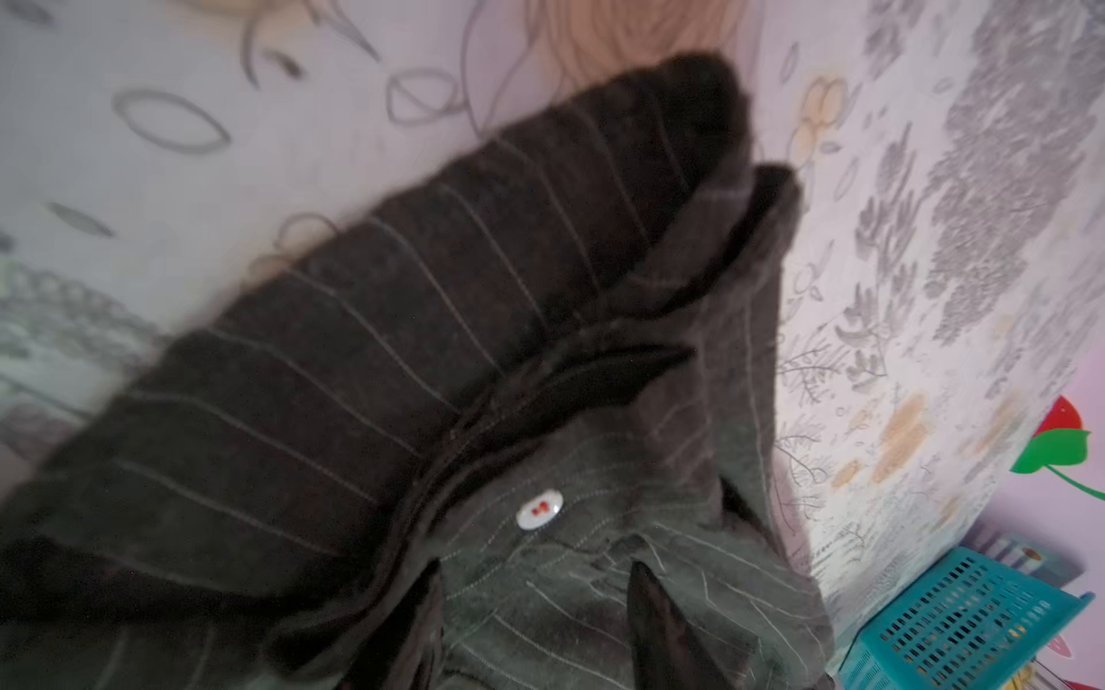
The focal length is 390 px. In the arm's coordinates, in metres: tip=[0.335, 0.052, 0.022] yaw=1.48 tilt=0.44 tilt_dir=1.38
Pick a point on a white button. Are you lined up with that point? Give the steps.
White button: at (543, 506)
Going straight down, the gripper lands at: (522, 562)
Offset right in the image ~ 0.003 m
Offset up in the image ~ 0.022 m
Image right, in the arm's axes = (cos(yaw), sin(yaw)) = (cos(1.48), sin(1.48)) = (0.091, 0.996)
Image up, in the arm's axes = (-sin(yaw), cos(yaw)) = (-0.996, 0.091)
Move = offset right * image right + offset up * image up = 0.003 * (0.091, 0.996) + 0.022 * (-0.996, 0.091) = (-0.022, 0.005) m
Goal = tip + move = (0.335, 0.052) + (-0.022, 0.005) = (0.313, 0.057) m
Distance to move = sqrt((-0.022)**2 + 0.005**2) = 0.023 m
Lined up (within 0.02 m)? 0.023 >= 0.02, so no
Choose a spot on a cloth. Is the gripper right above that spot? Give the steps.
Cloth: at (266, 458)
Going straight down, the gripper lands at: (522, 562)
Offset right in the image ~ -0.043 m
Offset up in the image ~ 0.046 m
Image right, in the arm's axes = (cos(yaw), sin(yaw)) = (cos(1.48), sin(1.48)) = (0.091, 0.996)
Image up, in the arm's axes = (-sin(yaw), cos(yaw)) = (-0.996, 0.091)
Move = offset right * image right + offset up * image up = -0.043 * (0.091, 0.996) + 0.046 * (-0.996, 0.091) = (-0.050, -0.039) m
Goal = tip + move = (0.335, 0.052) + (-0.050, -0.039) = (0.285, 0.013) m
Distance to move = sqrt((-0.050)**2 + (-0.039)**2) = 0.063 m
Lined up (within 0.02 m)? 0.063 >= 0.02, so no
